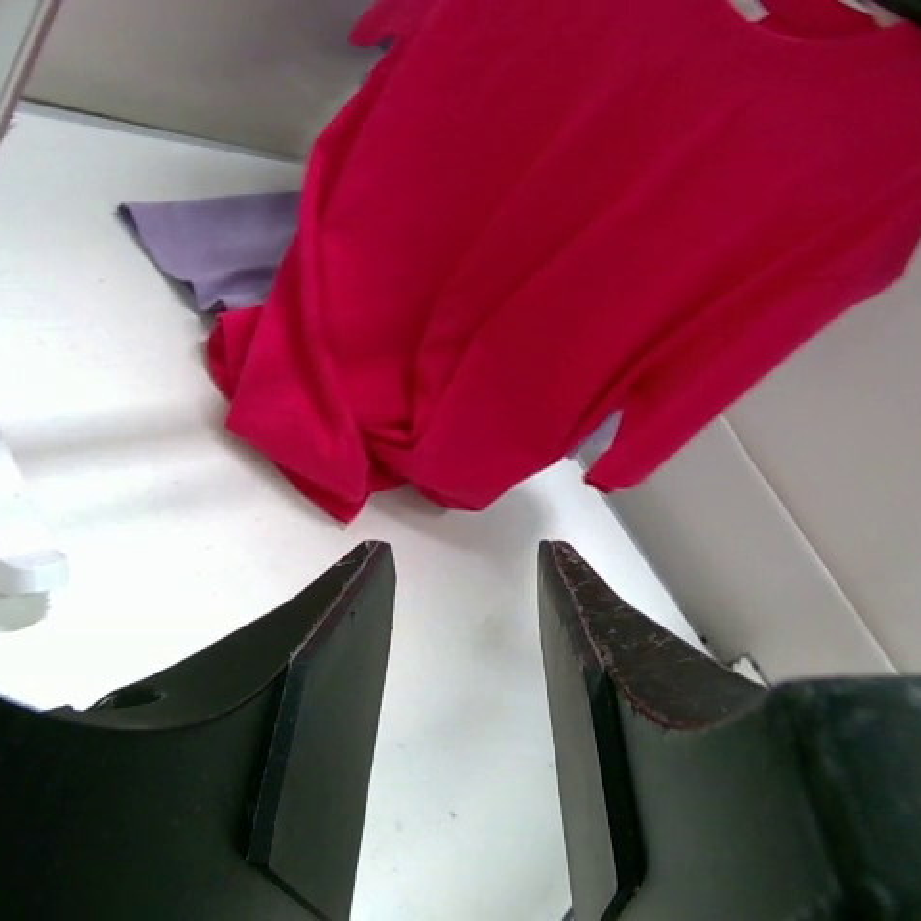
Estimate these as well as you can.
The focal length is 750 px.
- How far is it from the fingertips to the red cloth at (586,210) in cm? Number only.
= 44
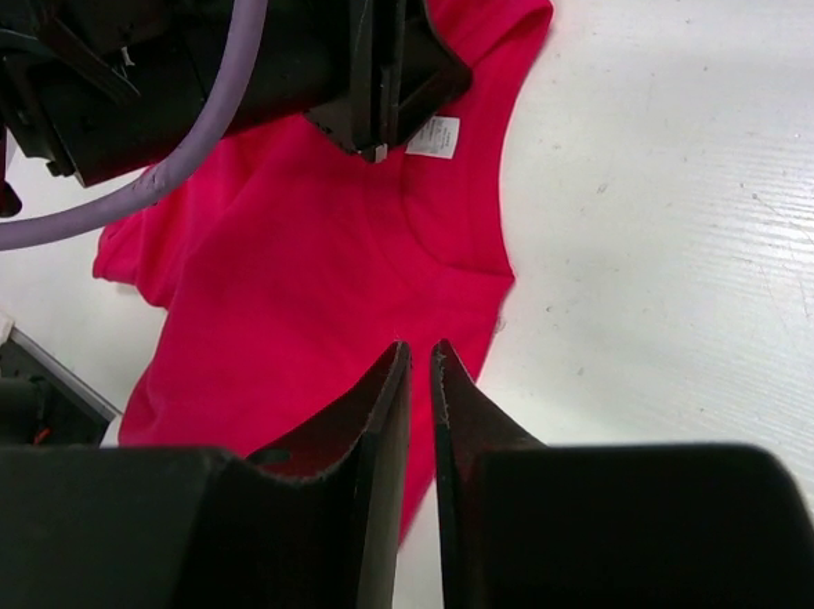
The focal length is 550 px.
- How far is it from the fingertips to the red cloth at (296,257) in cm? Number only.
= 18
